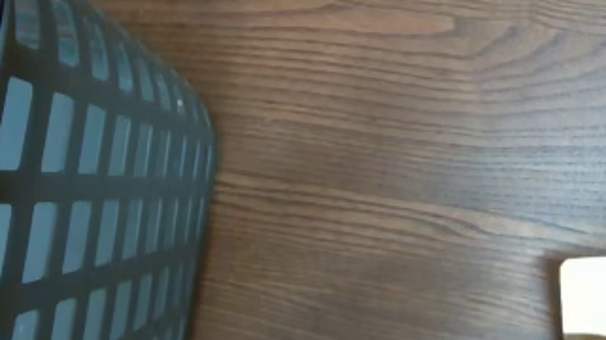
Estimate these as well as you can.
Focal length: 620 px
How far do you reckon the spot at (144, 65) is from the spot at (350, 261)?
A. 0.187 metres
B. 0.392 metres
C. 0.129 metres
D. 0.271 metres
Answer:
A
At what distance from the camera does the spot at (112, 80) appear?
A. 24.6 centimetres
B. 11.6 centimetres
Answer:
A
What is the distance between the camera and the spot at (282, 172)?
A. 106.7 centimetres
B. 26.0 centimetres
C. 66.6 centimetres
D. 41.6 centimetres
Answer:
D
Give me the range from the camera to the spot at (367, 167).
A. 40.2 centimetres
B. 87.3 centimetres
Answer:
A
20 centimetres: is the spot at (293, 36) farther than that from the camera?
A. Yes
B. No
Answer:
A
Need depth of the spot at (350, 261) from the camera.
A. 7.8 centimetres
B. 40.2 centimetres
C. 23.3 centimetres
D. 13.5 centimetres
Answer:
B
